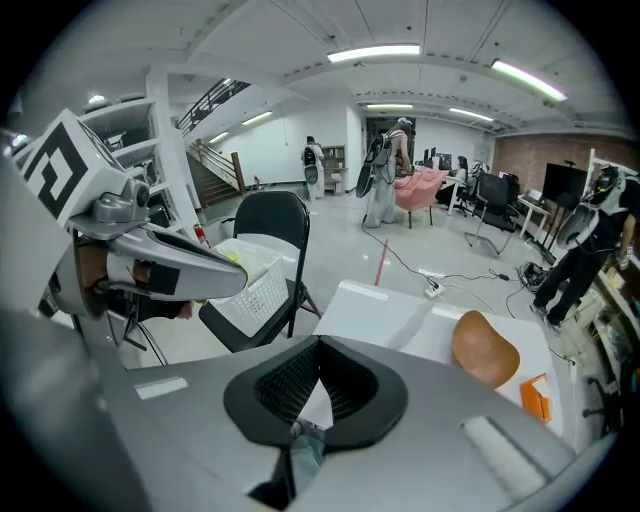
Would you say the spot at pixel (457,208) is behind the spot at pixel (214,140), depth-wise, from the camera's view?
No
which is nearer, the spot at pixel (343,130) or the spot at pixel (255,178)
spot at pixel (343,130)
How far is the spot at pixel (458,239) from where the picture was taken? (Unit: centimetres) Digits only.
167
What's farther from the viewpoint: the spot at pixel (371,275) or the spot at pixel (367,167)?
spot at pixel (367,167)
